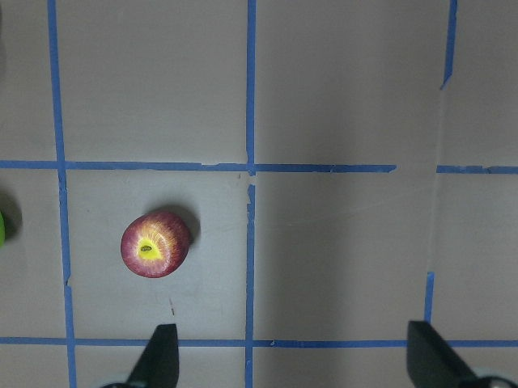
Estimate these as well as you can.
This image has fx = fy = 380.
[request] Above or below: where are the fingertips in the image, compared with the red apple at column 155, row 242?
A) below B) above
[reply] A
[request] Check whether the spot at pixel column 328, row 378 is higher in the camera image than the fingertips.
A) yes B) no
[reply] B
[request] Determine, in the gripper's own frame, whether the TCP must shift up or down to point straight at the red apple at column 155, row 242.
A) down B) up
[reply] A
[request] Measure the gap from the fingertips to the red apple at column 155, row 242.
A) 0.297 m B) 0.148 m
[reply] A
